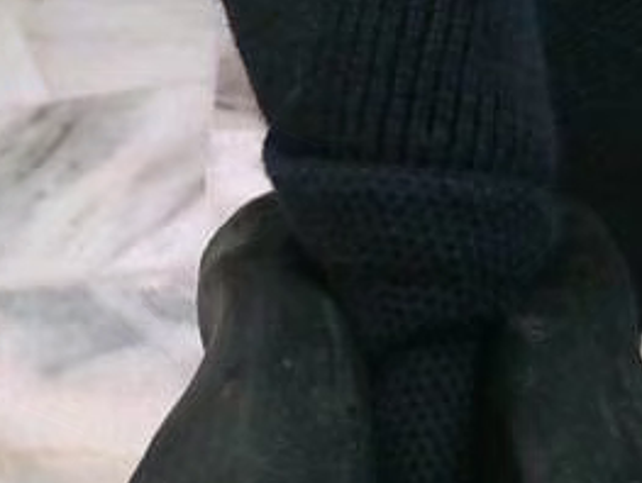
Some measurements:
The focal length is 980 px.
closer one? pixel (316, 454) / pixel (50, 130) Pixel (316, 454).
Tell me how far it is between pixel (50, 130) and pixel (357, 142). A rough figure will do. 122 cm.
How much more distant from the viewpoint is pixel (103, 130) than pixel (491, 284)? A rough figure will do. 115 cm.
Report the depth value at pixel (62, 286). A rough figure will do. 108 cm.
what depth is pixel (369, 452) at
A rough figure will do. 6 cm.
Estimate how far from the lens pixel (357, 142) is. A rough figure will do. 7 cm.
